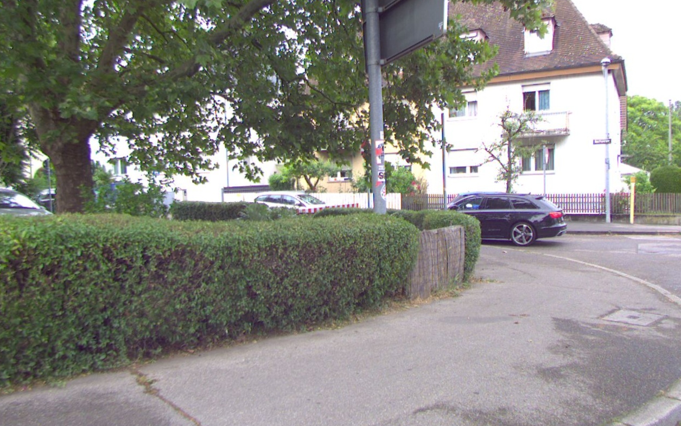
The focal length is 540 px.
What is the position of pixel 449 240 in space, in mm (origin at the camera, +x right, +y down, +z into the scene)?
(1501, 362, 7473)

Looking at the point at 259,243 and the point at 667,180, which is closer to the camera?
the point at 259,243

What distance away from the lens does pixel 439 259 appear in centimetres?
739

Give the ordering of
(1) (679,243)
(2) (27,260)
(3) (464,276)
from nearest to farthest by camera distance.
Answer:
(2) (27,260)
(3) (464,276)
(1) (679,243)

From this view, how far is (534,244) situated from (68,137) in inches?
483

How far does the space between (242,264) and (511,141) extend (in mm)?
24369

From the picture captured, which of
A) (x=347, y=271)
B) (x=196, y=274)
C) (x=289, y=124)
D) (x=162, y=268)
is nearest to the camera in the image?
(x=162, y=268)

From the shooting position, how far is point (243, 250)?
15.2ft

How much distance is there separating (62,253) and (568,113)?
2476 cm

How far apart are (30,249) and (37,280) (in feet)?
0.65

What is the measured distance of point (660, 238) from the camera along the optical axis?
16680mm

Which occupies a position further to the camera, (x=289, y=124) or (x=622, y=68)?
(x=622, y=68)

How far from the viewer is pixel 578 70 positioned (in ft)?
82.2

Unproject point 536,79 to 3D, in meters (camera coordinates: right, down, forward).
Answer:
(9.47, -6.20, 26.02)

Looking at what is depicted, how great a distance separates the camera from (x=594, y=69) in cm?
2477

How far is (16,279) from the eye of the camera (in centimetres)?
355

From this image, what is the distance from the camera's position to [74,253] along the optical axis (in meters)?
3.61

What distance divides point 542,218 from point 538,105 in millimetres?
12949

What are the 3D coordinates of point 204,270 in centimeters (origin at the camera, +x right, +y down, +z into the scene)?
(-110, 45, 435)

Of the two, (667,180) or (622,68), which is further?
(667,180)

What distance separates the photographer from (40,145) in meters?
9.10

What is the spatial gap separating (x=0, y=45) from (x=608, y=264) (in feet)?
37.4

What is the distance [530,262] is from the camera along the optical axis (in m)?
10.5
